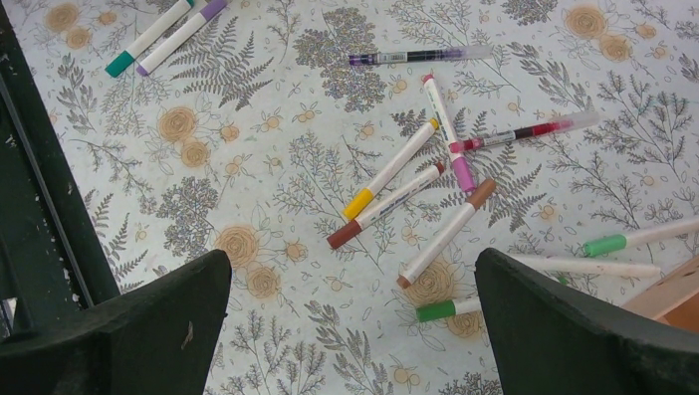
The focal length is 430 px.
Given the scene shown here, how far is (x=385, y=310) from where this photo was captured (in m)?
0.357

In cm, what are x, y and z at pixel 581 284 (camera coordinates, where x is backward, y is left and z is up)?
(-35.0, -19.1, -7.2)

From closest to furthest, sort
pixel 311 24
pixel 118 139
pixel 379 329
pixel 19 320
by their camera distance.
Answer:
pixel 379 329, pixel 19 320, pixel 118 139, pixel 311 24

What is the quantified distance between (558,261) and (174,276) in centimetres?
32.1

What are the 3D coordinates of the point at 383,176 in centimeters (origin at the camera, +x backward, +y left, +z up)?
(-38.8, -3.1, 1.9)

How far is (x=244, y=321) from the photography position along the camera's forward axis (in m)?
0.364

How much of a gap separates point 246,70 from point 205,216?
16.1cm

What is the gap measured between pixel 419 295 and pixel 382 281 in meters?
0.033

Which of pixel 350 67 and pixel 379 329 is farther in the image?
pixel 350 67

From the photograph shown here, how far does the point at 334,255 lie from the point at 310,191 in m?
0.064

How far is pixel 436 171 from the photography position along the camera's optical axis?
1.259 feet

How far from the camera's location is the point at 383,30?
0.454 meters

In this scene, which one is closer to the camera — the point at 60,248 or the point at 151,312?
the point at 151,312

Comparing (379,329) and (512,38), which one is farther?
(512,38)

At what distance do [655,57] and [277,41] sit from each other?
1.246 feet

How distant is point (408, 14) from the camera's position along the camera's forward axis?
0.459m

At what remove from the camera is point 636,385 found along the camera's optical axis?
63 millimetres

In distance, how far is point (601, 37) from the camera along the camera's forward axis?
16.87 inches

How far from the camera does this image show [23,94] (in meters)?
0.471

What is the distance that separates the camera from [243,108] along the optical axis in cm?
43.6

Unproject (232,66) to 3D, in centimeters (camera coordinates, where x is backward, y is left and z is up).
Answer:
(-45.5, 12.3, 13.8)

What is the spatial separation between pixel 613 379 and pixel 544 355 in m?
0.026

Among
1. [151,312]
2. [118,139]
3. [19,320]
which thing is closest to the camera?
[151,312]
